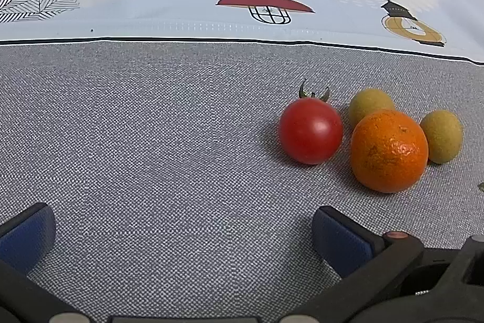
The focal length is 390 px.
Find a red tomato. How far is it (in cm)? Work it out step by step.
Position in the image: (311, 131)
Edges: (290, 159), (329, 103)
Size in the image = √((329 − 290)² + (159 − 103)²) = 68 px
Actual size ≈ 3.2 cm
Depth = focal length × actual size / size in the image = 390 × 3.2 / 68 = 18.4 cm
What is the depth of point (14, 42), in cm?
24.8
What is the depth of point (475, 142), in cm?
19.4
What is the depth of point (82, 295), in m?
0.121
